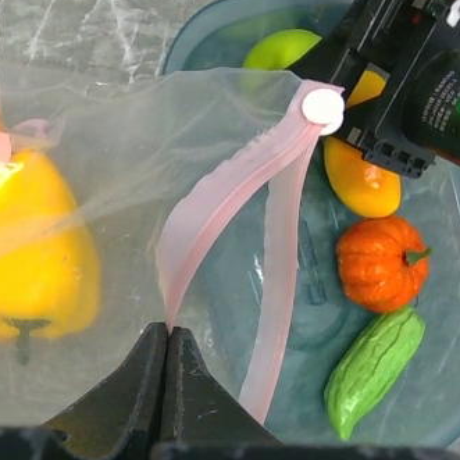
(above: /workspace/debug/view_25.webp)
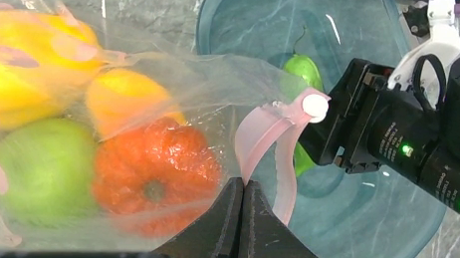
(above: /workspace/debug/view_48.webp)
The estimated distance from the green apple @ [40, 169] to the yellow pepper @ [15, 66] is 3 in.
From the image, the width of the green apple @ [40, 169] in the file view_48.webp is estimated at 2 in.
